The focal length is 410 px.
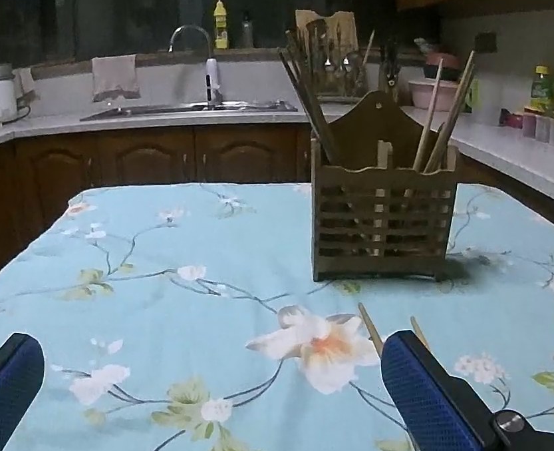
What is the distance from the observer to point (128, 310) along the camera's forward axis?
0.349m

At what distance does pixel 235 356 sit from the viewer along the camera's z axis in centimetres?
30.1

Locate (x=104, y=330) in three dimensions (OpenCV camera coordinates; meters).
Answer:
(-0.144, 0.090, 0.319)

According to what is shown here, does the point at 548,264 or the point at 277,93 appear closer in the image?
the point at 548,264

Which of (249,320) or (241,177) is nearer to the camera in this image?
(249,320)

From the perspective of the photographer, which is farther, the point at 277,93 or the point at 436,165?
the point at 277,93

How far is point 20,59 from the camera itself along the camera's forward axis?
1825 millimetres

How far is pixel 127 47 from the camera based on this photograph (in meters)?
1.883

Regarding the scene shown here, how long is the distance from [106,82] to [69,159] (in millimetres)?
613

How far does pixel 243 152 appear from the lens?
4.684 feet

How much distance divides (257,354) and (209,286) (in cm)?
11.3

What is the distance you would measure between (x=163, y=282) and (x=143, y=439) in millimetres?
201

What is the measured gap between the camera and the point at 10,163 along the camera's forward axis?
1.320 m

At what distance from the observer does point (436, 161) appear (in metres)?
0.400

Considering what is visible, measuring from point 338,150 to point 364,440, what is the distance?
29.7cm

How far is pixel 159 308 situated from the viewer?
35.7cm

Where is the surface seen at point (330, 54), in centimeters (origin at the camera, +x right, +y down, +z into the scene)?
(25.0, -73.4, 167.0)

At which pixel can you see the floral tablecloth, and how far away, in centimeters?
[161,326], 33.1 centimeters
